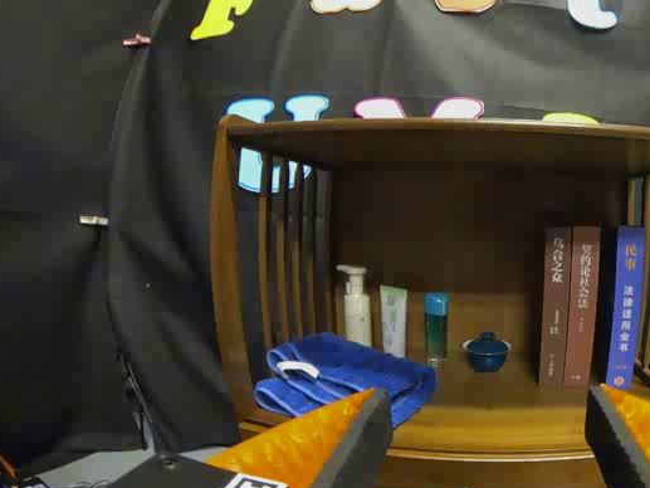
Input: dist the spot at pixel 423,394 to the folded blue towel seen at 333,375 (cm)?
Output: 12.5
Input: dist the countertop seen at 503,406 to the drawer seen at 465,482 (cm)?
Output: 14.0
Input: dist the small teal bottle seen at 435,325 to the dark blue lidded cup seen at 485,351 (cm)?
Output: 9.5
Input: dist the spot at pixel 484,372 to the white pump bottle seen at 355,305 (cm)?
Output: 24.1
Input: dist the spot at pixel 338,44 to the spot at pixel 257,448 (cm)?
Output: 127.9
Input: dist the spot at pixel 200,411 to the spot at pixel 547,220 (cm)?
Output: 133.4
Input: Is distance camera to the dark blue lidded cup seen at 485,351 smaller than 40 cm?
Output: nope
